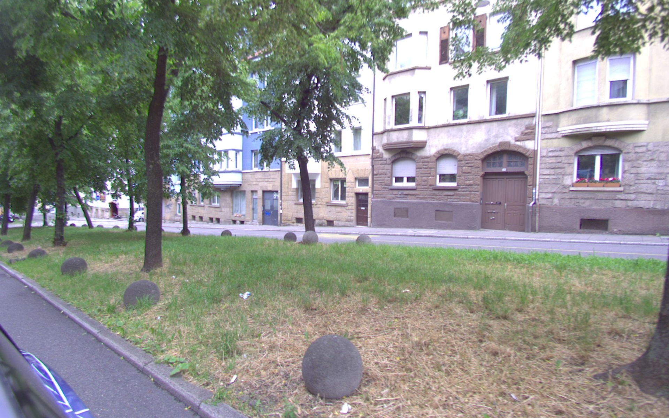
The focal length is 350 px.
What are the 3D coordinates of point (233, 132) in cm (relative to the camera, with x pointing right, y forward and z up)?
(-178, 644, 135)

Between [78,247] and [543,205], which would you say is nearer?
[78,247]

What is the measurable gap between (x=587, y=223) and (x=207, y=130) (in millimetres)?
15661

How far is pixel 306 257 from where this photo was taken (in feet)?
23.4

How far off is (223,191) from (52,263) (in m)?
24.3

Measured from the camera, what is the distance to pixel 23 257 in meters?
10.8

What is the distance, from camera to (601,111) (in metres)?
13.7

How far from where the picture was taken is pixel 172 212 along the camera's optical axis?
39.5 metres

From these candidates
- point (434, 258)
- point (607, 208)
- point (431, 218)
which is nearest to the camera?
point (434, 258)

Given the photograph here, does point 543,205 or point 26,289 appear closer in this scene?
point 26,289

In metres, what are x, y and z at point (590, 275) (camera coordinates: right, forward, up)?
(3.76, 5.00, -0.95)

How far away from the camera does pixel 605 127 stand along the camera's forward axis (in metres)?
13.6

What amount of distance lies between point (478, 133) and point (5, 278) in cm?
1833

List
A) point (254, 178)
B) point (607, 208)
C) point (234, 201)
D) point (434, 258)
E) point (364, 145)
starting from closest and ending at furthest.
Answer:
point (434, 258)
point (607, 208)
point (364, 145)
point (254, 178)
point (234, 201)

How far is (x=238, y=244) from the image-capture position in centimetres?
1066

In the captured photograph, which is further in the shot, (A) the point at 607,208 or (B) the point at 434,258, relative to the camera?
(A) the point at 607,208

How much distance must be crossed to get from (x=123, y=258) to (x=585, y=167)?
21298 mm

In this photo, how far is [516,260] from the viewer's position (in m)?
6.40

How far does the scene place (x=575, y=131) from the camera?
47.2 ft

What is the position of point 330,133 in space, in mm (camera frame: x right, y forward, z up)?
(55, 11812, 2465)

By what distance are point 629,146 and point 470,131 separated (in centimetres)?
619

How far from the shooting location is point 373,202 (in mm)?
21273

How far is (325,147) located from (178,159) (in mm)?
6718
